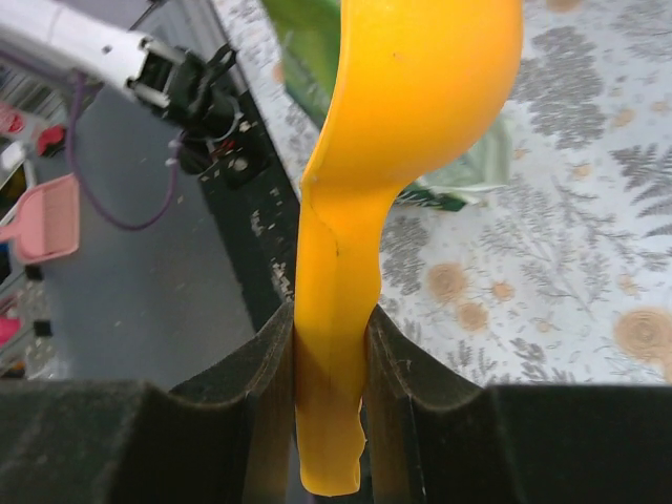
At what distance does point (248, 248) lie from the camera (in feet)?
1.760

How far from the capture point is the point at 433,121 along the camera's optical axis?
87mm

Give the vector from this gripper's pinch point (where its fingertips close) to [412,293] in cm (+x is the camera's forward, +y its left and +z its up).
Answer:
(28.4, -8.1, -2.0)

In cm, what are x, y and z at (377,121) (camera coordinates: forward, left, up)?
(8.7, -0.9, 2.9)

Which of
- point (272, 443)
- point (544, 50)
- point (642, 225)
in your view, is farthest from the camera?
point (544, 50)

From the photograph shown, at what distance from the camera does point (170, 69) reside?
17.74 inches

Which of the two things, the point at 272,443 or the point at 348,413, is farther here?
the point at 348,413

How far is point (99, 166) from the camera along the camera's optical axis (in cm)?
70.5

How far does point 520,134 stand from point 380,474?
40.4 cm

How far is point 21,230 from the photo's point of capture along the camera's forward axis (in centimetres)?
72.6

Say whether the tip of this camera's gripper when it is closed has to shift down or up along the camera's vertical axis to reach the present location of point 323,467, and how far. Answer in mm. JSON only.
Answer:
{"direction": "down", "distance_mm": 52}

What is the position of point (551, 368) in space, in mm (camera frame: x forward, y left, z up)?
(368, -194, -100)

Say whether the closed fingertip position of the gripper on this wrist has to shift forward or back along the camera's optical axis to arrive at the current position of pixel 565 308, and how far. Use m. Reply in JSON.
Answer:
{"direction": "forward", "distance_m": 0.221}

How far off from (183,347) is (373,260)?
1.684 feet

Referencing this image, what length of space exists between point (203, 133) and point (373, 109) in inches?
20.34

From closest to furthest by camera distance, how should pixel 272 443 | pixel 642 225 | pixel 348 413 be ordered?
pixel 272 443, pixel 348 413, pixel 642 225

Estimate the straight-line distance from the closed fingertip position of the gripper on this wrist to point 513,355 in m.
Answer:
0.296

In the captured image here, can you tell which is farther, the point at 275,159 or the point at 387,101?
the point at 275,159

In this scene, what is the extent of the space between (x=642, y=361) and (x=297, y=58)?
1.216 feet

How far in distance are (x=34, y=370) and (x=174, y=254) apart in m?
0.364

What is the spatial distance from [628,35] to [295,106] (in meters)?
0.362

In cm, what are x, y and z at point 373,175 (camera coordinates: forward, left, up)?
(9.7, -0.9, 1.9)

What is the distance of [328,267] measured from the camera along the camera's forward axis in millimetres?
108

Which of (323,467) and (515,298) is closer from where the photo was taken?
(323,467)

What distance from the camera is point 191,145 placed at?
596mm

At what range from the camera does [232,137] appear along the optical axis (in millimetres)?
567

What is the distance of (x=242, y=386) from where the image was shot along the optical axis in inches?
2.92
